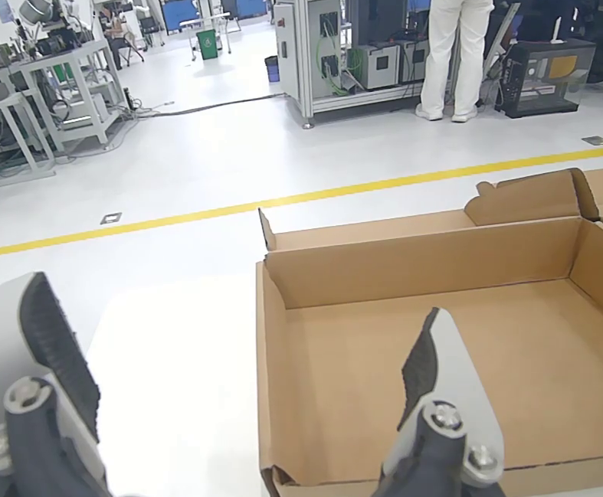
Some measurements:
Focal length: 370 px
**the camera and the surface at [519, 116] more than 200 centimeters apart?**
yes

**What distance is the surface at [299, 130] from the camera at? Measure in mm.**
2986 millimeters

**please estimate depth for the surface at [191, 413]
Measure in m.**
0.306 meters

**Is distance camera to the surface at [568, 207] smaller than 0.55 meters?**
yes

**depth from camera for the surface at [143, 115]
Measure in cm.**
385.6 centimeters

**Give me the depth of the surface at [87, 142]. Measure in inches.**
135.2 inches

